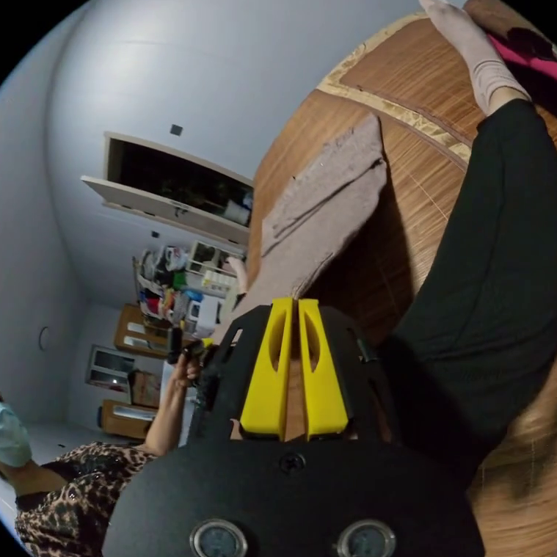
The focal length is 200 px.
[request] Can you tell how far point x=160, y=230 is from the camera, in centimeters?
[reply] 347.4
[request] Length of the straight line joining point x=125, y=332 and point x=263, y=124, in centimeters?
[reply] 622.4
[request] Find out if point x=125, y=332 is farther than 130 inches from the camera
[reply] Yes
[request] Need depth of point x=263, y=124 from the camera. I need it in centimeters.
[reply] 218.6
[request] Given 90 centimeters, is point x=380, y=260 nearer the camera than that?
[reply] Yes
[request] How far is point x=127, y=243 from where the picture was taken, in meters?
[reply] 3.600
